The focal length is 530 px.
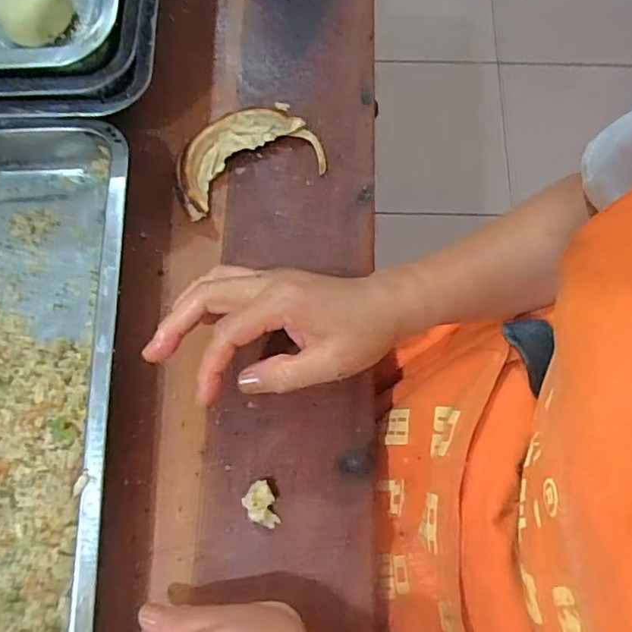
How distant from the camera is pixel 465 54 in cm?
115.4

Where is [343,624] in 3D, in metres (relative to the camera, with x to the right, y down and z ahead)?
(0.018, 0.197, 0.348)

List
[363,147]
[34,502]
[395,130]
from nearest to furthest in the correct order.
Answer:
[34,502] → [363,147] → [395,130]

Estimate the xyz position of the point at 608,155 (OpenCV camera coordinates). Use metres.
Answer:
(0.176, -0.097, 0.311)

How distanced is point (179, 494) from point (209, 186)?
0.237 m

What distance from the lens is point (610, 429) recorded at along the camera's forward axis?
19.0 cm

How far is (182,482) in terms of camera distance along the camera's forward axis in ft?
1.246

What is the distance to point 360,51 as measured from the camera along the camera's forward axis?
18.51 inches

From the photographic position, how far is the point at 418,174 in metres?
1.333

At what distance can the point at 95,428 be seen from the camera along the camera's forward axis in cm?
34.3

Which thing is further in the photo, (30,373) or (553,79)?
(553,79)

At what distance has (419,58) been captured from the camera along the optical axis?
1162 mm

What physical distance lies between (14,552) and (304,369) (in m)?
0.215

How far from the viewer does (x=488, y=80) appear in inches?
47.19

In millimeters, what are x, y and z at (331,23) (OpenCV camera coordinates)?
(14, -268, 480)

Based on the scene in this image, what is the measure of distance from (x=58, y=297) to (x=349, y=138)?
0.265 metres

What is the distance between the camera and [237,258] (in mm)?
427

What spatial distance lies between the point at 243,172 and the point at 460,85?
0.944m

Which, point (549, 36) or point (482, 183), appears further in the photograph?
point (482, 183)

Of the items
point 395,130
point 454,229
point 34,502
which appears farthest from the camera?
point 395,130

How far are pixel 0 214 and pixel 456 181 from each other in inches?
44.37

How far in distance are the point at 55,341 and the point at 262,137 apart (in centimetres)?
22.6

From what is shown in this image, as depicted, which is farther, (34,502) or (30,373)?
(30,373)
